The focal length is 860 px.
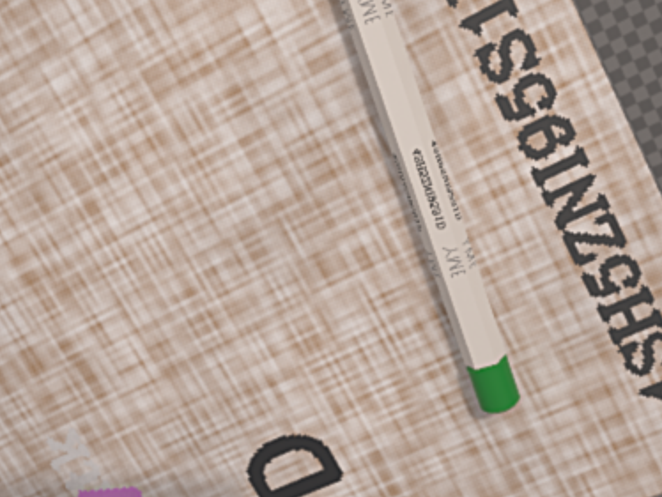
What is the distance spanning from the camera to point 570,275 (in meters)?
0.206

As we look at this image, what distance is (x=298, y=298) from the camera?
21.9cm

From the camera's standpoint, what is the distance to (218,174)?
213mm

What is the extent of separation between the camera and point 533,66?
7.63 inches

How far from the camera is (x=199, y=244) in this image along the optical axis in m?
0.219

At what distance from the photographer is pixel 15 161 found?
22.0 centimetres

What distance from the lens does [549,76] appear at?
19.4 cm

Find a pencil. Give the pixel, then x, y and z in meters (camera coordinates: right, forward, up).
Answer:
(416, 154), at (0.020, 0.194, 0.021)
